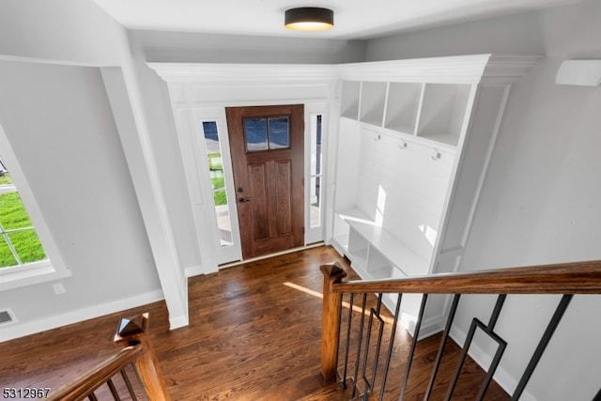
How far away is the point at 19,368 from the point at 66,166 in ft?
5.72

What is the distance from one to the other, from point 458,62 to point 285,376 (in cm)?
252

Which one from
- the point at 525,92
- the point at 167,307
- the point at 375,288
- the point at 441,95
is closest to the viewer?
the point at 375,288

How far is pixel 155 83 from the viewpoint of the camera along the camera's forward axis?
8.27ft

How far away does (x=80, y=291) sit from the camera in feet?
8.86

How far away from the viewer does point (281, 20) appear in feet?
6.27

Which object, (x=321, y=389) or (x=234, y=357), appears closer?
(x=321, y=389)

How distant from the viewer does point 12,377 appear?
229 cm

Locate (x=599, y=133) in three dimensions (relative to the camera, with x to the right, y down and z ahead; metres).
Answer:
(1.53, -0.34, 1.44)

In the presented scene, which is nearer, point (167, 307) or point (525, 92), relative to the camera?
point (525, 92)

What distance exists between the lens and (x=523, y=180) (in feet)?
5.97

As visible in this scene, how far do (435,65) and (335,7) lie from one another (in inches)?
29.3

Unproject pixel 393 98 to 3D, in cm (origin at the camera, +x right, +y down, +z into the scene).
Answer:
(82, -90, 247)

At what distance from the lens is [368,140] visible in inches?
128

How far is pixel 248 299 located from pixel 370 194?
184 cm

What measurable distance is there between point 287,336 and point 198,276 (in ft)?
4.57

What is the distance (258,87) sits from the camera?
9.35 ft

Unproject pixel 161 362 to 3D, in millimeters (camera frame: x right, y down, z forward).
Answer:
(-1177, 1371, 2375)

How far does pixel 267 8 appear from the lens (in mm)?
1631

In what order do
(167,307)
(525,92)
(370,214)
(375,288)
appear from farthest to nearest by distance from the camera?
(370,214)
(167,307)
(525,92)
(375,288)

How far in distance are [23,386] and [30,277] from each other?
848 mm

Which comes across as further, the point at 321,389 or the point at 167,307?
the point at 167,307

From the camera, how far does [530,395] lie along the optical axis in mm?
1982
